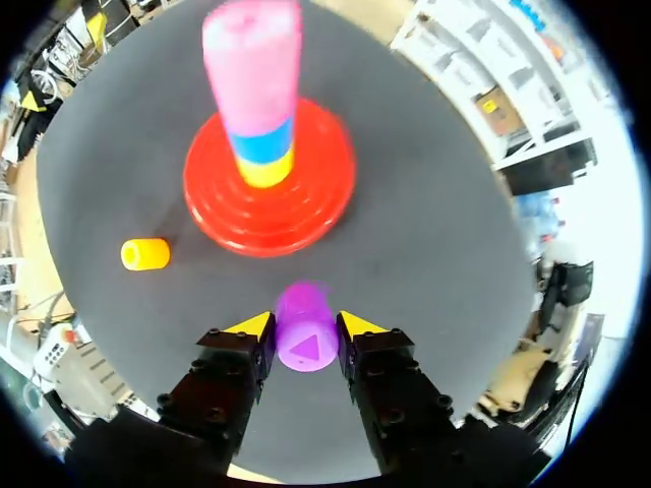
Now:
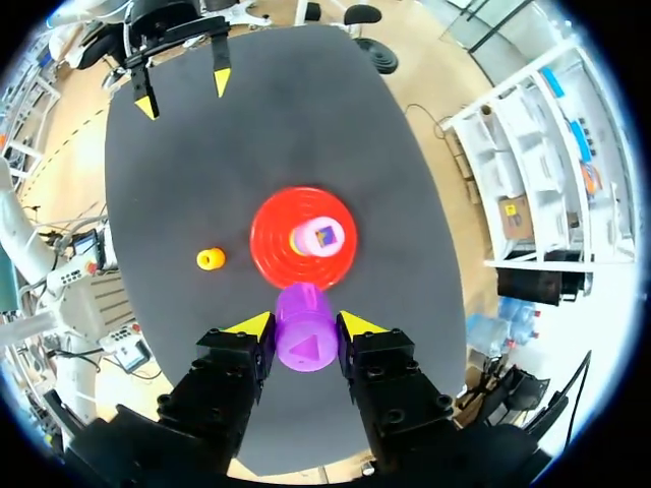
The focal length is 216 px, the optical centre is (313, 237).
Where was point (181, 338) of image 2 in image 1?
[171, 381]
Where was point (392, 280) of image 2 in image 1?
[416, 183]
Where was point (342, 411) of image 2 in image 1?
hidden
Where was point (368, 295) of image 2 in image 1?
[394, 216]
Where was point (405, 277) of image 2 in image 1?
[430, 174]
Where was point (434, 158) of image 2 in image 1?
hidden
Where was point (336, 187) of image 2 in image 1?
hidden
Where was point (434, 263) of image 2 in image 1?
[455, 148]
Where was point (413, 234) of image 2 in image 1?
[412, 117]
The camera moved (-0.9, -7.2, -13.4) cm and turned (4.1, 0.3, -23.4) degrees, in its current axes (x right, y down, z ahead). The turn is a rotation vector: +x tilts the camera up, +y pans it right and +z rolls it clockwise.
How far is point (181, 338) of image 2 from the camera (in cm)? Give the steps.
Match in image 1: (171, 381)
Lens distortion: too large to triangulate
Depth ≈ 31.0 cm
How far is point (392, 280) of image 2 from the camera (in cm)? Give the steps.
Match in image 1: (416, 183)
Lens distortion: too large to triangulate
Depth ≈ 36.7 cm
